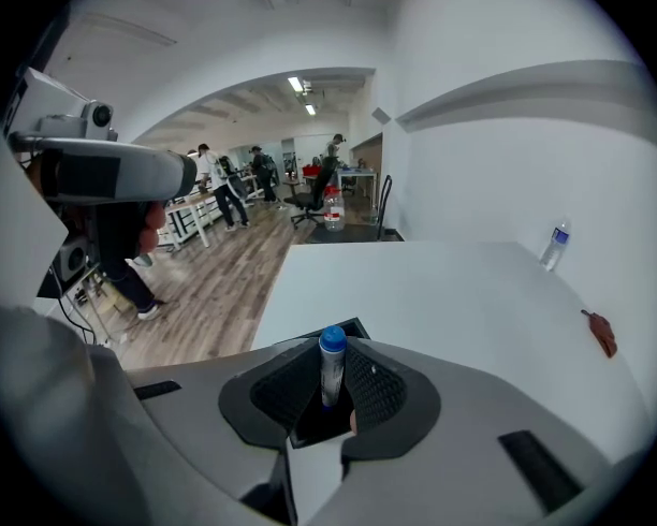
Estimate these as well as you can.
Input: Which is more close to camera, the point at (188, 323) or the point at (472, 237)?
Output: the point at (472, 237)
Input: Depth of the point at (298, 148) from the viewer? A rough figure will do. Don't use digits.
Output: four hundred sixteen centimetres
Input: Estimate the distance between the camera and the point at (259, 214). A rough figure will do. Don't use digits.
Output: three hundred fourteen centimetres
